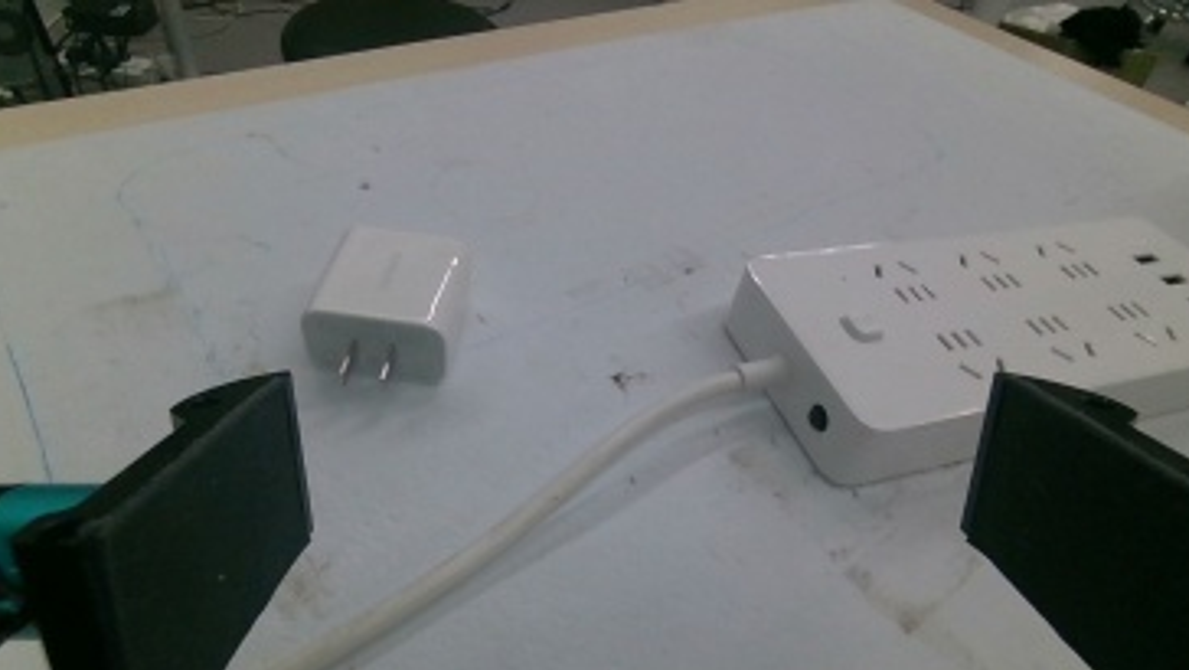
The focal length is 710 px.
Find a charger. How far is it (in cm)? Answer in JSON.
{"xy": [387, 312], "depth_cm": 22.4}
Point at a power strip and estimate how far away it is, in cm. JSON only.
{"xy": [1082, 305], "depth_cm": 27.2}
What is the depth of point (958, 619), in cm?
20.6
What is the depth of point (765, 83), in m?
0.45
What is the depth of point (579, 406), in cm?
24.4
